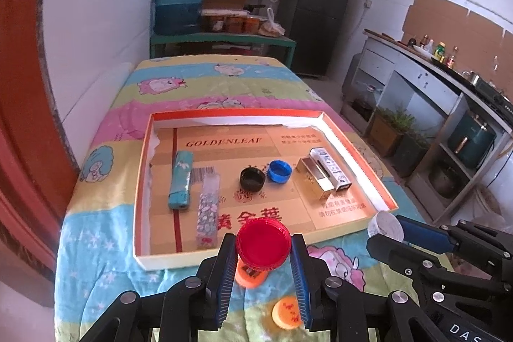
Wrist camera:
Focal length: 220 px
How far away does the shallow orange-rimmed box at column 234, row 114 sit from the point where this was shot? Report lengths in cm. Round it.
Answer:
34 centimeters
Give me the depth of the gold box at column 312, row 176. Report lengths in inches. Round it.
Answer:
11 inches
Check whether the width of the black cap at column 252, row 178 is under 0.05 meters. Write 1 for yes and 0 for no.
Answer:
1
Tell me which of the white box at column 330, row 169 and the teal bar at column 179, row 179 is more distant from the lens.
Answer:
The white box
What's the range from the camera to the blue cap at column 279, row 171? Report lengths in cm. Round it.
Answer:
29 centimeters
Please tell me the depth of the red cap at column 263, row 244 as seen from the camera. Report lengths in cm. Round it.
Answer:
12 centimeters
